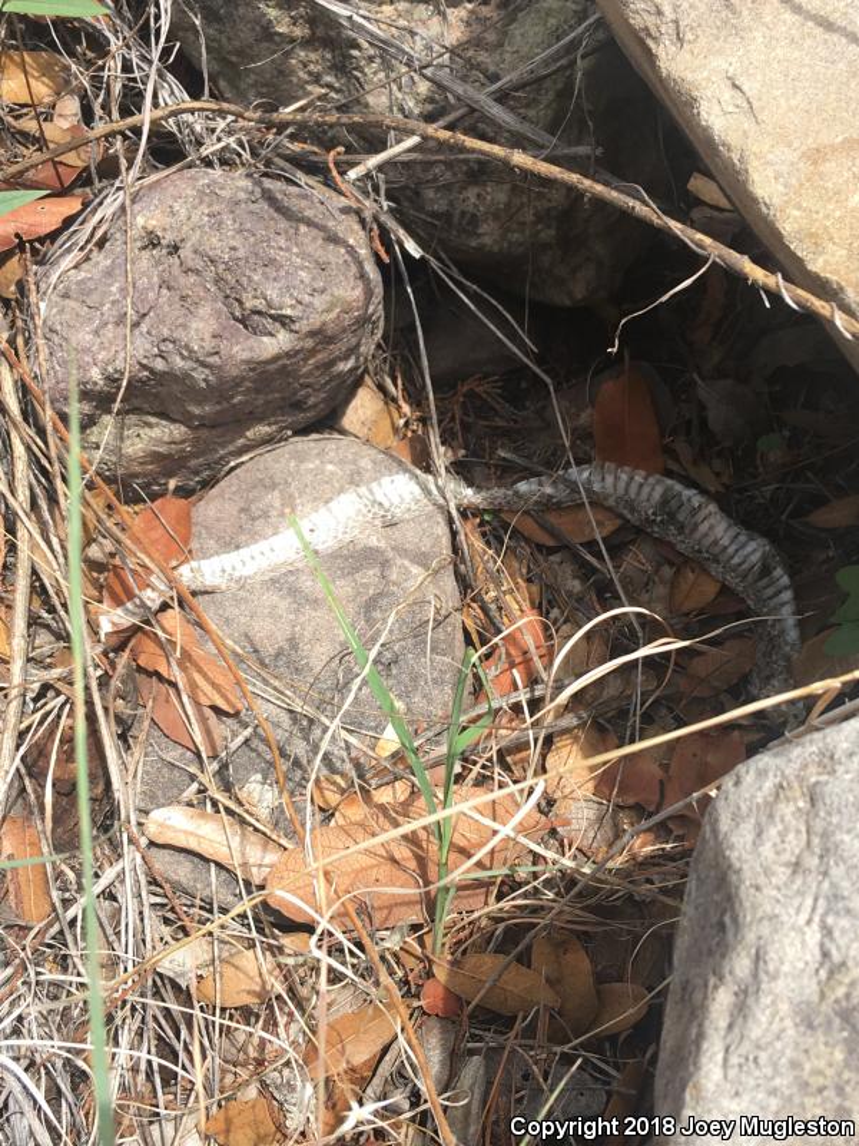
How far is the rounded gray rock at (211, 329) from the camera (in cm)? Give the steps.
Edge pixels: (41, 325), (383, 325)
Actual size: about 12.5 cm
Apparent size = 383 - 41 = 342 px
Focal length: about 1460 px
Depth = focal length * actual size / apparent size = 1460 * 12.5 / 342 = 53.4 cm
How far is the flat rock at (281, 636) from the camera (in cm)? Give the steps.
Edge pixels: (290, 440), (287, 841)
Actual size: about 15.1 cm
Apparent size = sqrt((290 - 287)^2 + (841 - 440)^2) = 401 px
Depth = focal length * actual size / apparent size = 1460 * 15.1 / 401 = 55.0 cm
